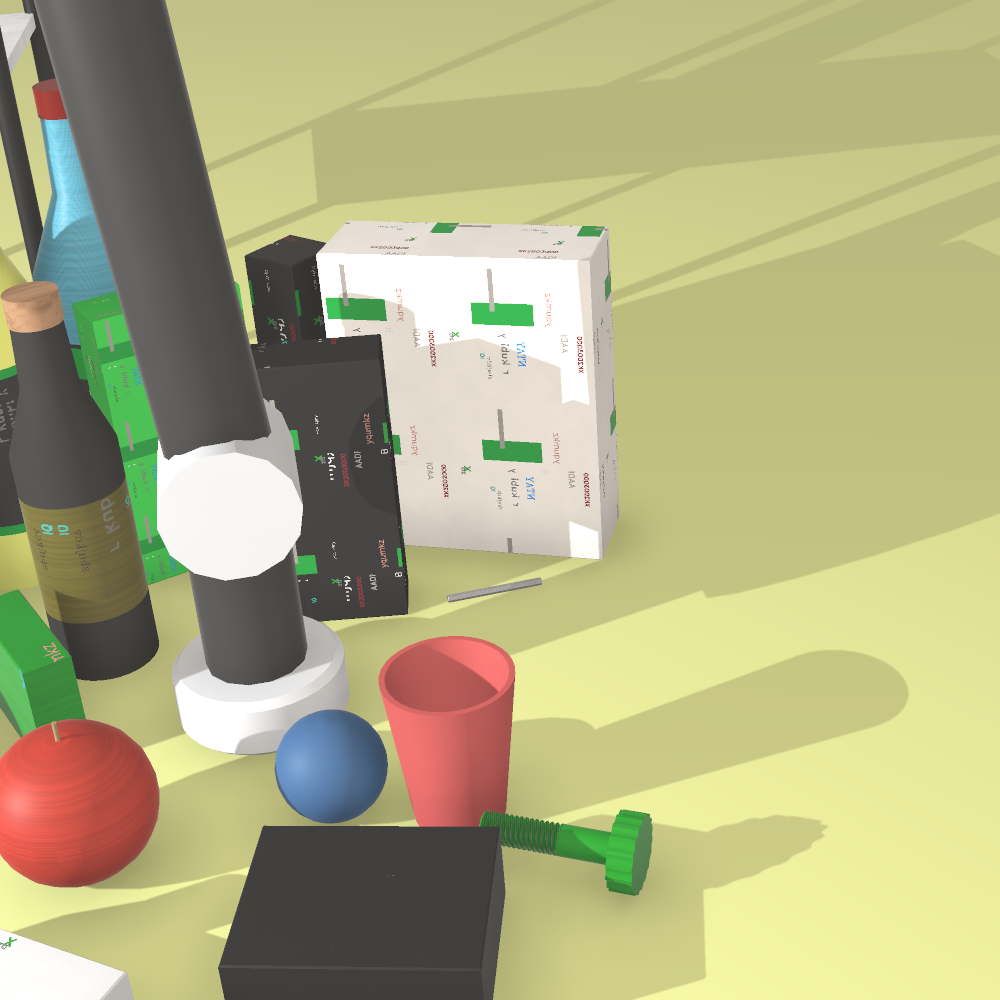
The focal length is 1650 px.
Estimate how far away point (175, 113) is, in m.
0.75
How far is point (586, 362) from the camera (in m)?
0.98
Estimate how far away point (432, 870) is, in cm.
74.1
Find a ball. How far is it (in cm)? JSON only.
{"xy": [331, 766], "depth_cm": 80.5}
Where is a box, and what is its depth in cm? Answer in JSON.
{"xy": [34, 669], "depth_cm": 85.4}
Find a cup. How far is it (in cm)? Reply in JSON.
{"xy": [453, 743], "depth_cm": 78.1}
